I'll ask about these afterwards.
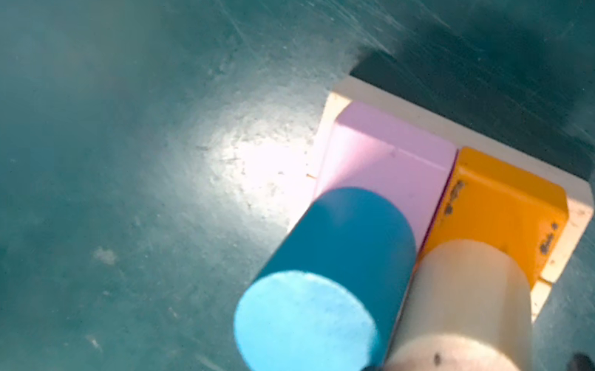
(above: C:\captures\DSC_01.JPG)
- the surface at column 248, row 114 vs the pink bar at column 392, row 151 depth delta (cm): 5
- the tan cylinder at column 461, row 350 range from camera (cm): 9
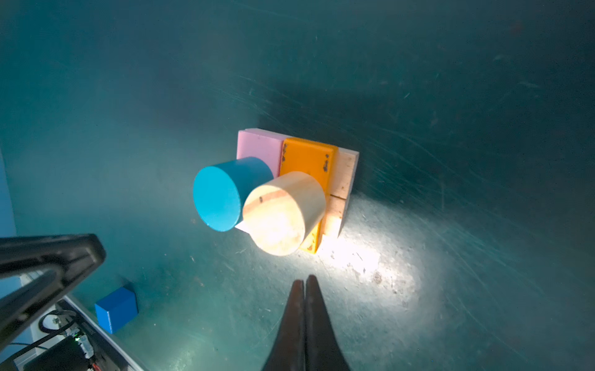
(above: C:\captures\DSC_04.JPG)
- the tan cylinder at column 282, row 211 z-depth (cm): 8
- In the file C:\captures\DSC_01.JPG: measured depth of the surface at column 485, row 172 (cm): 11
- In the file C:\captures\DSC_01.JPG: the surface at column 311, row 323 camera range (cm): 10
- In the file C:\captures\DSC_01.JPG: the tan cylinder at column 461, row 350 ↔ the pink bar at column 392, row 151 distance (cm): 4
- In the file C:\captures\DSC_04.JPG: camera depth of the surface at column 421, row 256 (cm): 12
